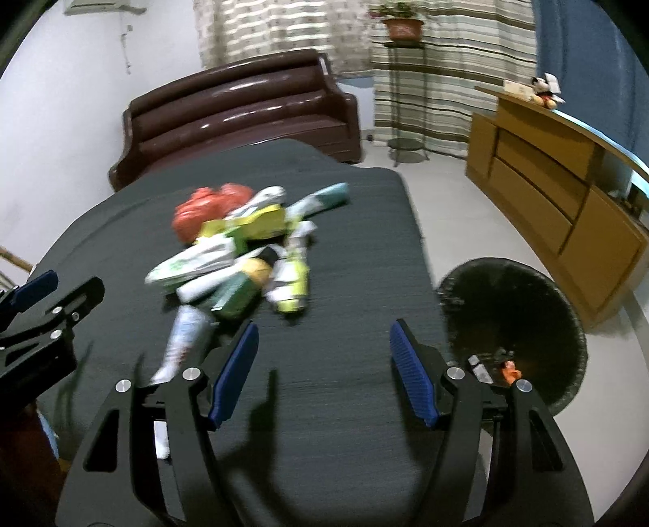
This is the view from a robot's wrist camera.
farther from camera (the crumpled red bag at x=203, y=207 vs the brown leather sofa at x=243, y=110) = the brown leather sofa
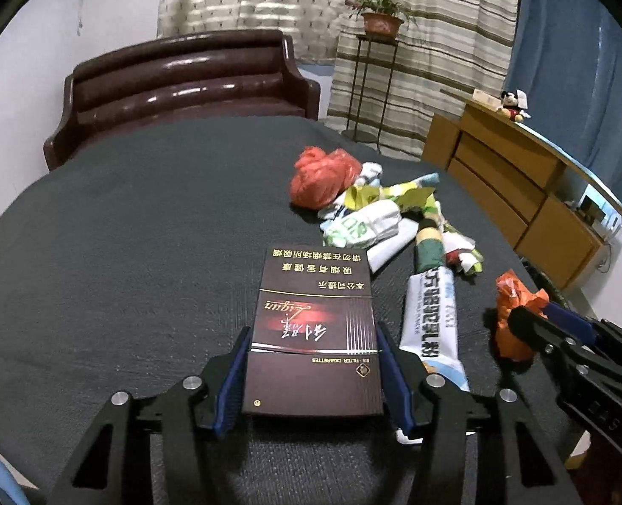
farther from camera (the desk at x=140, y=237 vs the spot at pixel x=94, y=267) = the desk at x=140, y=237
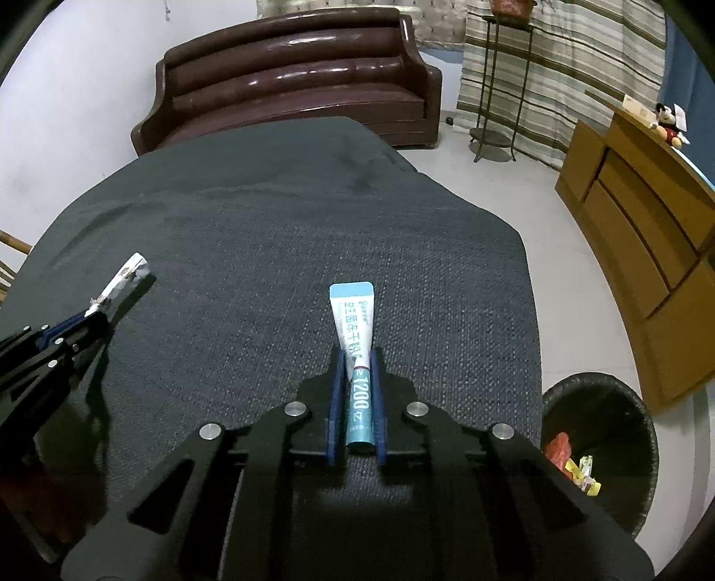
farther from camera (the spot at pixel x=287, y=255 vs the spot at pixel x=248, y=475) = the spot at pixel x=287, y=255
